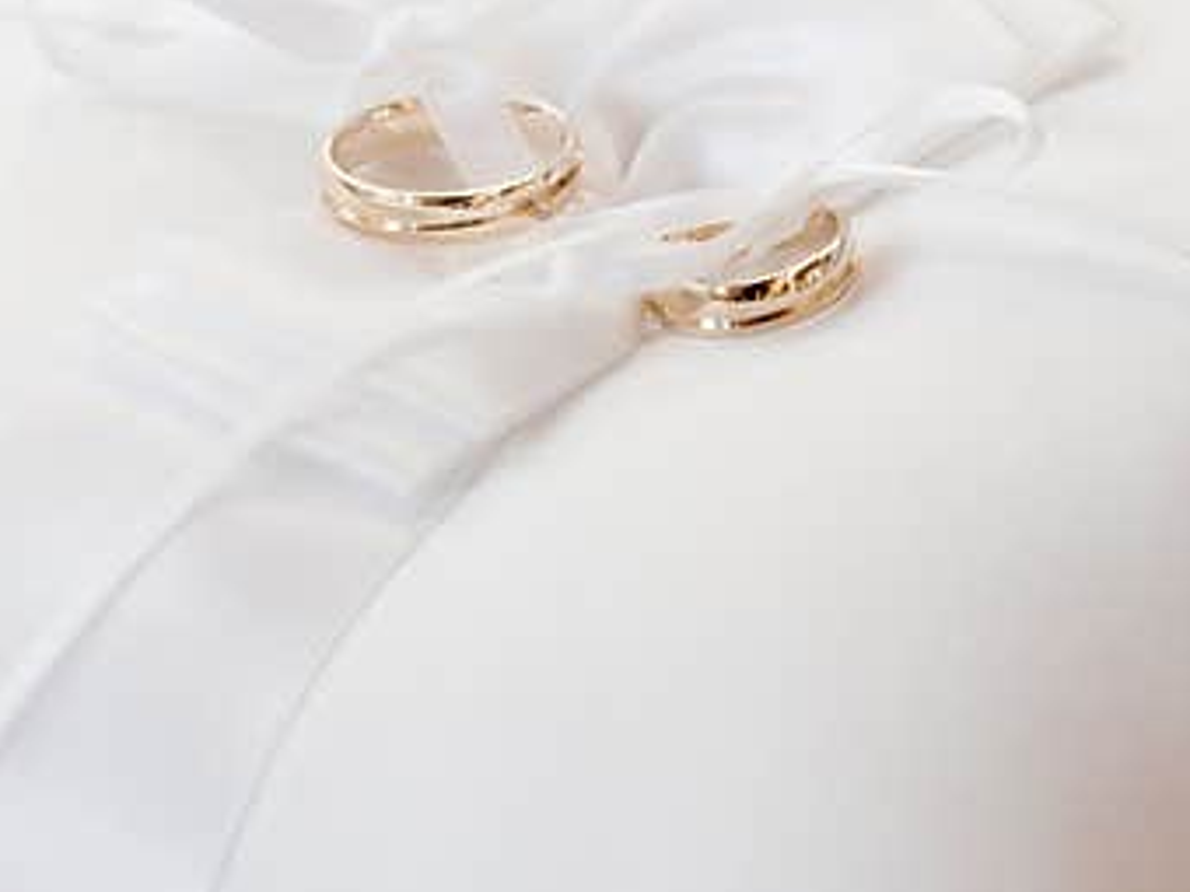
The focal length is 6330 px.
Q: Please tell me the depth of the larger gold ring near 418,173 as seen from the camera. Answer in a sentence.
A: From the viewpoint of this photo, the larger gold ring near 418,173 is 53.1 cm away.
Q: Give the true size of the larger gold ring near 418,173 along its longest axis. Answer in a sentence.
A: Judging from the image, the larger gold ring near 418,173 is about 2.1 cm long.
